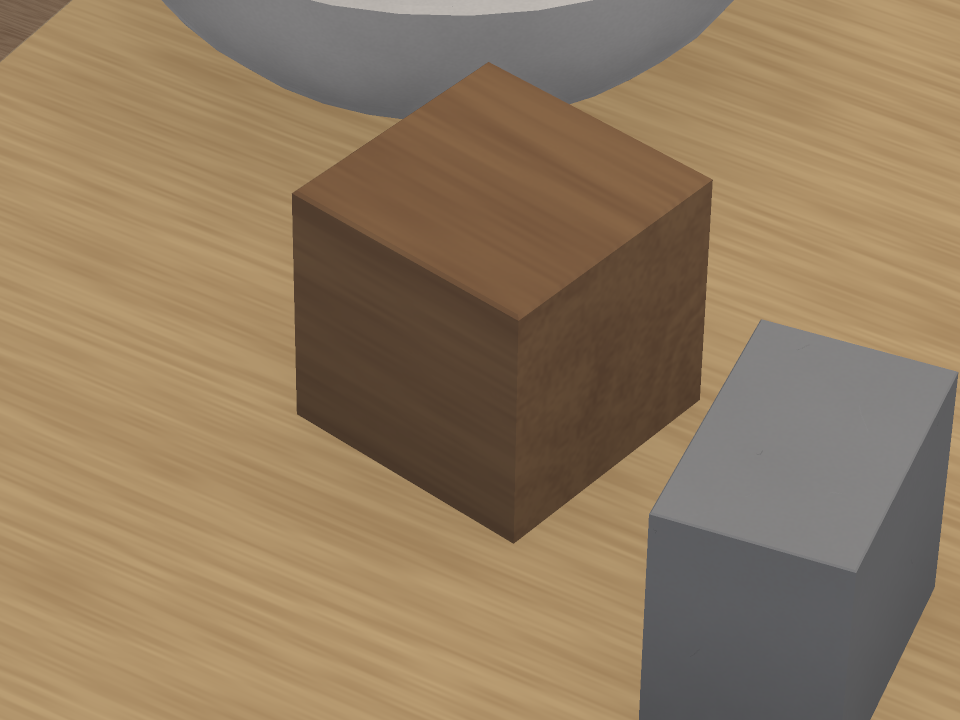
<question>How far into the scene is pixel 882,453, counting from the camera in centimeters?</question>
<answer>About 71.6 centimeters</answer>
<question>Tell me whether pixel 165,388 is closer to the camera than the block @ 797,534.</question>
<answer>No</answer>
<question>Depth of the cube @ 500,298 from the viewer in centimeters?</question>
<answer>About 74.2 centimeters</answer>
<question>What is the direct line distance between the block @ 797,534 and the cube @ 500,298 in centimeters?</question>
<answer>About 7.6 centimeters</answer>
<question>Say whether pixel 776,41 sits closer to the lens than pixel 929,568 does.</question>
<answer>No</answer>
